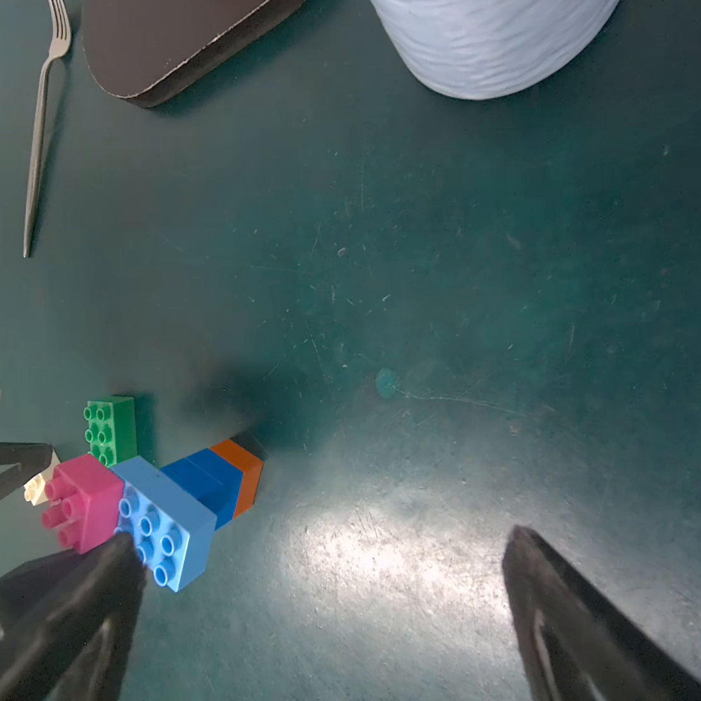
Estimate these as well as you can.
One person says the orange brick seen at (229,451) is left of the green brick seen at (108,414) in the camera view; another says right. Which word did the correct person use: right or left?

right

Which would be the incorrect pick if the instruction was 'take the one on the left in this view', the pink brick seen at (83,490) or the orange brick seen at (229,451)?

the orange brick

Suppose a cable pulls the pink brick seen at (83,490) and the green brick seen at (108,414) toward the lens at the same speed. Does the green brick seen at (108,414) arrive first?

no

Suppose the lens is sharp at the distance of the pink brick seen at (83,490). Is the green brick seen at (108,414) blurry from being in front of the focus or behind the focus?

behind the focus

